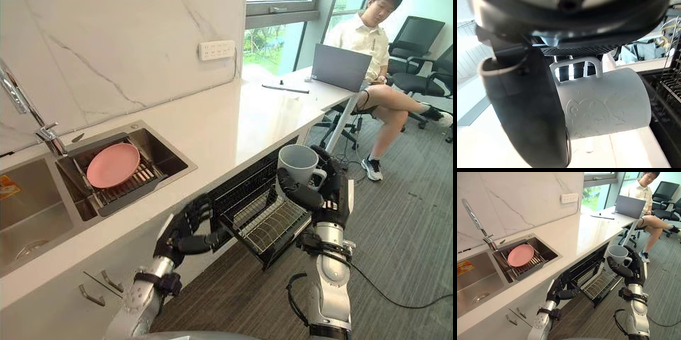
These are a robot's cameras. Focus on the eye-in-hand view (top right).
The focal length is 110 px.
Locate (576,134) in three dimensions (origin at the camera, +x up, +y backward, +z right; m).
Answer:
(-0.042, -0.091, 0.005)

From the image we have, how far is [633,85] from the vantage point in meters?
0.094

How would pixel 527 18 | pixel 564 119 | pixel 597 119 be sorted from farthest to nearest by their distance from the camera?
pixel 597 119 > pixel 564 119 > pixel 527 18

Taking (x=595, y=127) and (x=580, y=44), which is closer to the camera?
(x=580, y=44)

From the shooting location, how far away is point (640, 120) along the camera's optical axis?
0.295 ft

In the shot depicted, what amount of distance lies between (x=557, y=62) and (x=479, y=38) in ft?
0.186

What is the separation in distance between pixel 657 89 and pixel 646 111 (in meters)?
0.528

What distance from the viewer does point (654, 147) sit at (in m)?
0.262

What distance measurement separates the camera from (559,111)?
58 mm

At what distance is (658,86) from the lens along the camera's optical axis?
1.641ft

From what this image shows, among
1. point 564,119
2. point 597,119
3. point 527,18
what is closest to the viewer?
point 527,18

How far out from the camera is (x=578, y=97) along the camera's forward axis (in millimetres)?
97

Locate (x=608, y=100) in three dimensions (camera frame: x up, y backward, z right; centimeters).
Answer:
(-1.3, -9.1, 3.3)

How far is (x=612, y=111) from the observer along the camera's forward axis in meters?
0.090

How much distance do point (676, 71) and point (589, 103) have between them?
71.3 cm

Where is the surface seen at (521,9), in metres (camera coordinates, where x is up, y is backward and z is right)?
(0.028, -0.039, -0.018)

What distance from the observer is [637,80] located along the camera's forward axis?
0.314 feet

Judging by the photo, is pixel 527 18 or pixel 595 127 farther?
pixel 595 127

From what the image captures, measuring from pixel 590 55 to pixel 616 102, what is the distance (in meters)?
0.046

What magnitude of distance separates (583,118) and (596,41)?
63 millimetres

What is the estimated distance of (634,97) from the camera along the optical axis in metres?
0.091

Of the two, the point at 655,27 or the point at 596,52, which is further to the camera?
the point at 596,52

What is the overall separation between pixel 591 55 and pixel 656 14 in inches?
1.90
